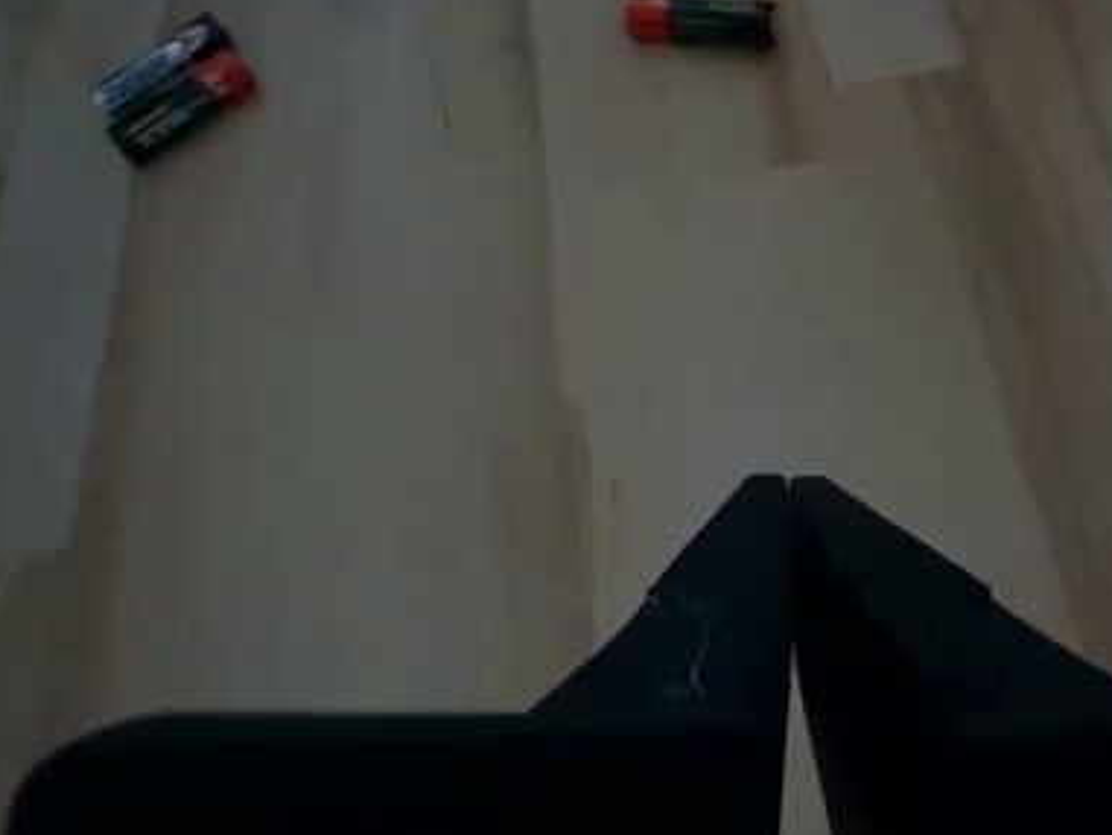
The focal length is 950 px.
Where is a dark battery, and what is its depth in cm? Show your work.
Pixel: (164, 97)
Endpoints: (109, 131), (235, 50)
Size in the image = √((235 - 109)² + (131 - 50)²) = 150 px
Actual size ≈ 4.8 cm
Depth = focal length × actual size / size in the image = 950 × 4.8 / 150 = 30.4 cm
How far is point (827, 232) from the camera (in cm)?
27.0
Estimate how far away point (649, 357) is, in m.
0.257
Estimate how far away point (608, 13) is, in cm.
32.1
